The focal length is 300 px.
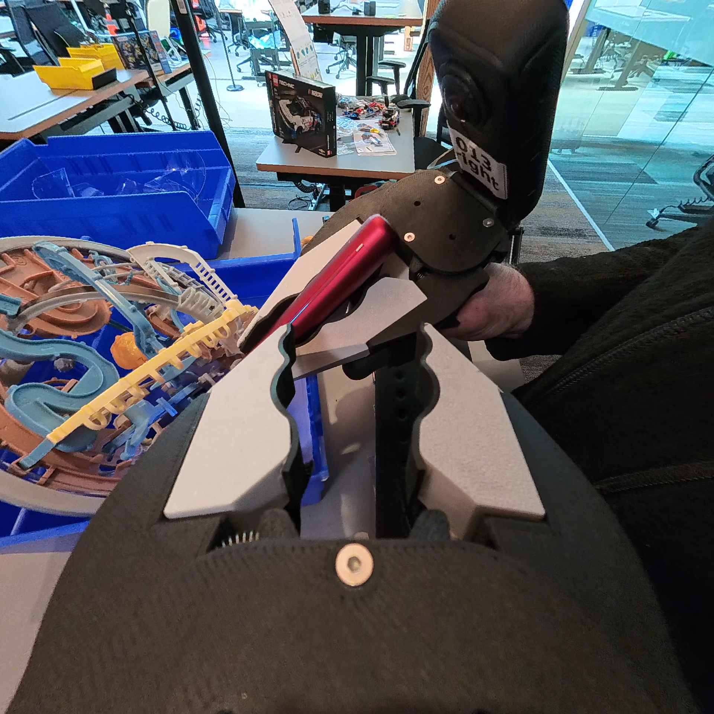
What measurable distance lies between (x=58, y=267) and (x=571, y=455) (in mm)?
330

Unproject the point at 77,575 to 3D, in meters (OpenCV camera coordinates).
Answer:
(-0.048, 0.038, 0.051)

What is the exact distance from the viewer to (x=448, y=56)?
0.103m

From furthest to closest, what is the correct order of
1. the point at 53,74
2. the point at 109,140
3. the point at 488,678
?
the point at 53,74 > the point at 109,140 > the point at 488,678

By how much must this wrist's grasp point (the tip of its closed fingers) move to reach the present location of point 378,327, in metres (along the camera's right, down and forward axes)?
(0.011, 0.000, 0.004)

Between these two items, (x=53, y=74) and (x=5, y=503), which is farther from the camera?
(x=53, y=74)

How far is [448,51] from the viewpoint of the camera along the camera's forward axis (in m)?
0.101

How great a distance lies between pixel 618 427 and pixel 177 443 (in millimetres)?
220

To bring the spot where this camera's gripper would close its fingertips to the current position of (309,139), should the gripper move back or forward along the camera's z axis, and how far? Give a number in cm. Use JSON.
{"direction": "forward", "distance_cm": 132.8}

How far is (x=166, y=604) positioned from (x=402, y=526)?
208 millimetres

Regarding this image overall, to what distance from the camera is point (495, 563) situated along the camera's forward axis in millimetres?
49

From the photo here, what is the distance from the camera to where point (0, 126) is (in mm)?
1428

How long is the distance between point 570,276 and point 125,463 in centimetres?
33.3

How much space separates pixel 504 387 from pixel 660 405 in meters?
0.162

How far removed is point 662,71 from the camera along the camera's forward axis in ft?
9.228

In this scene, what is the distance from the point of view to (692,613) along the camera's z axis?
0.423 ft

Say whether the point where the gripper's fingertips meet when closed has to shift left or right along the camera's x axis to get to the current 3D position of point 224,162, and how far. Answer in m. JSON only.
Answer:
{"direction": "left", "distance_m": 0.227}

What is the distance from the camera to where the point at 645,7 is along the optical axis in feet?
6.610

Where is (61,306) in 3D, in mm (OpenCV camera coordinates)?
(-196, -33, 198)

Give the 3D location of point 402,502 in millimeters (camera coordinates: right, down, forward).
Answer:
(35, 113, 232)

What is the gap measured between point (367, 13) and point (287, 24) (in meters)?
0.753

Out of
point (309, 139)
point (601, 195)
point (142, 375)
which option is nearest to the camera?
point (142, 375)

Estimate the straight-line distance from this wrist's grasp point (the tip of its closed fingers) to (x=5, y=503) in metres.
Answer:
0.249

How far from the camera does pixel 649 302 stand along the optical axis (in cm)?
18.1

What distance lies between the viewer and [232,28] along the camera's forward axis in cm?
448.2

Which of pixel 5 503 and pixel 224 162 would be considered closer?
pixel 5 503

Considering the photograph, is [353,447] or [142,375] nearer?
[142,375]
